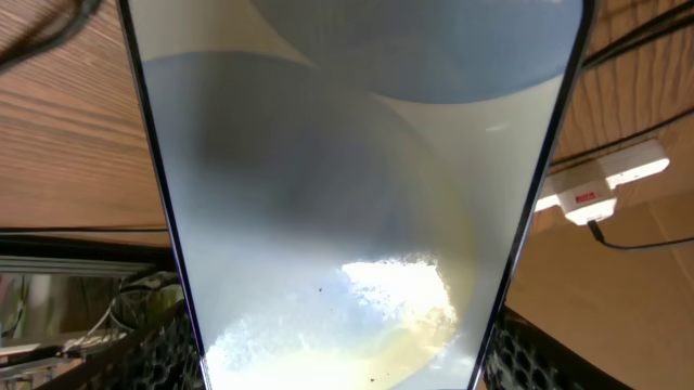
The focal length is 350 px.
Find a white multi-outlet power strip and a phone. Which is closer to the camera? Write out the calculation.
White multi-outlet power strip: pixel (577, 190), depth ≈ 37.4 cm
Phone: pixel (352, 117), depth ≈ 6.3 cm
Depths: 6.3 < 37.4
Answer: phone
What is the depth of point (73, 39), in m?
0.137
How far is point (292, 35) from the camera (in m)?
0.057
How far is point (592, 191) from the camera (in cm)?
36.6
